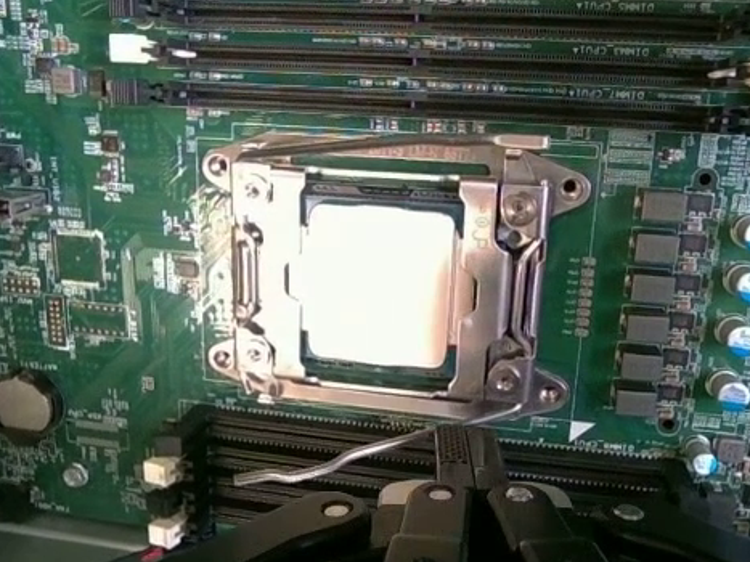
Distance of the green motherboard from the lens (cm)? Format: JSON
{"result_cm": 17.8}
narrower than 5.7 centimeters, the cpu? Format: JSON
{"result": true}
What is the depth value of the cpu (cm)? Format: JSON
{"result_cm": 16.5}
